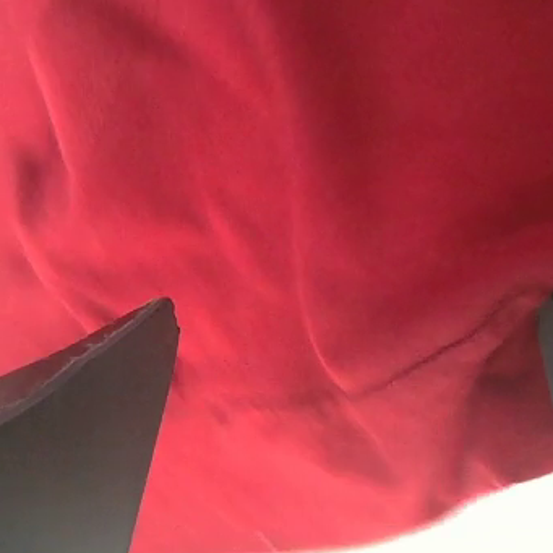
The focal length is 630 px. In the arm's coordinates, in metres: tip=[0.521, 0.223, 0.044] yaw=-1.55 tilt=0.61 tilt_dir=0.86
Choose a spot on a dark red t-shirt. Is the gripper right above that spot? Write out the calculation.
Dark red t-shirt: pixel (344, 96)
Spot straight below the gripper: (402, 249)
Error right in the image: about -0.022 m
Error up in the image: about 0.036 m
Image right, in the arm's axes = (cos(yaw), sin(yaw)) = (cos(-1.55), sin(-1.55)) = (0.021, -1.000)
Image up, in the arm's axes = (-sin(yaw), cos(yaw)) = (1.000, 0.021)
Move = error right * image right + error up * image up = -0.022 * (0.021, -1.000) + 0.036 * (1.000, 0.021) = (0.036, 0.023) m
Target = tip + move = (0.521, 0.223) + (0.036, 0.023) = (0.557, 0.246) m
Distance to move = sqrt(0.036^2 + 0.023^2) = 0.043 m
Lined up (within 0.02 m)? 0.043 >= 0.02, so no
